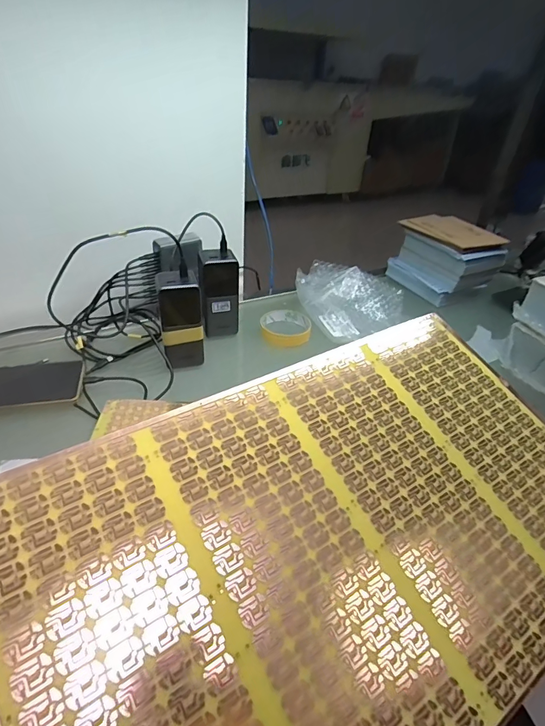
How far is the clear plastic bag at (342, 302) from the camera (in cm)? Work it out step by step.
Opposite edges: (297, 295), (403, 295)
Actual size ~ 19.0 cm
Size in pixels = 403 - 297 = 106 px
Focal length ~ 410 px
Depth = focal length * actual size / size in pixels = 410 * 19.0 / 106 = 73.5 cm
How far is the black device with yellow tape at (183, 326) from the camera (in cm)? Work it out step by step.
Opposite edges: (175, 271), (186, 368)
Actual size ~ 13.4 cm
Size in pixels = sqrt((186 - 175)**2 + (368 - 271)**2) = 98 px
Depth = focal length * actual size / size in pixels = 410 * 13.4 / 98 = 56.1 cm
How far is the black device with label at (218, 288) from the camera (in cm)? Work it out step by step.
Opposite edges: (218, 249), (218, 337)
Actual size ~ 13.4 cm
Size in pixels = 337 - 249 = 88 px
Depth = focal length * actual size / size in pixels = 410 * 13.4 / 88 = 62.4 cm
